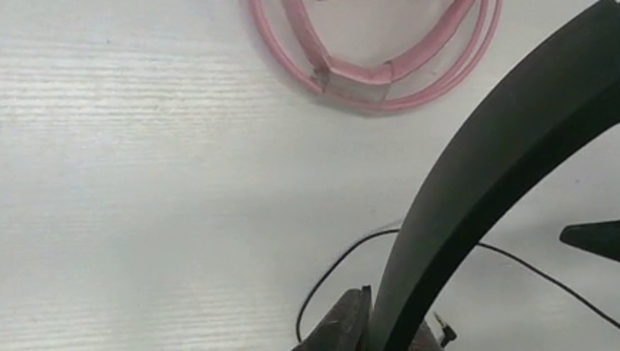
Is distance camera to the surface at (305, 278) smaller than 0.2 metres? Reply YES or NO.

NO

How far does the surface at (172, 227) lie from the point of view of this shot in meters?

0.45

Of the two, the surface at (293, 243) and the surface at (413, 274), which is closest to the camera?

surface at (413, 274)

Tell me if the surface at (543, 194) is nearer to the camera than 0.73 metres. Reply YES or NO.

YES

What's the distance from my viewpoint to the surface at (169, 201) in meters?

0.45

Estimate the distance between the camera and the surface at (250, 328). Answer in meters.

0.46

